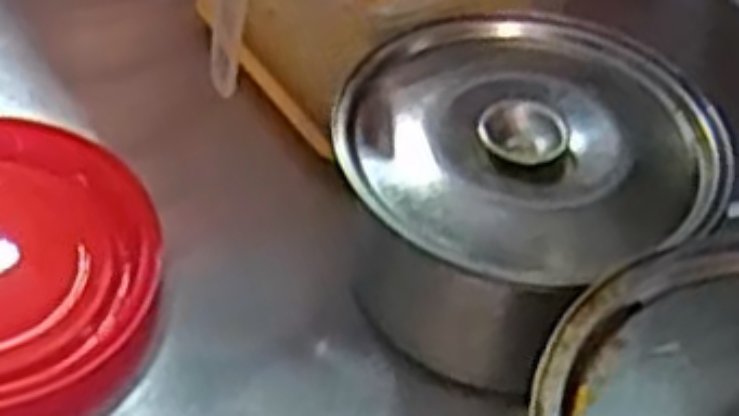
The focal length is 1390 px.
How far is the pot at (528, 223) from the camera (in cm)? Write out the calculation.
Edge pixels: (332, 155), (734, 155)
True size ≈ 17.0 cm
Apparent size = 734 − 332 = 402 px
Depth = focal length × true size ÷ apparent size = 1390 × 17.0 ÷ 402 = 58.8 cm
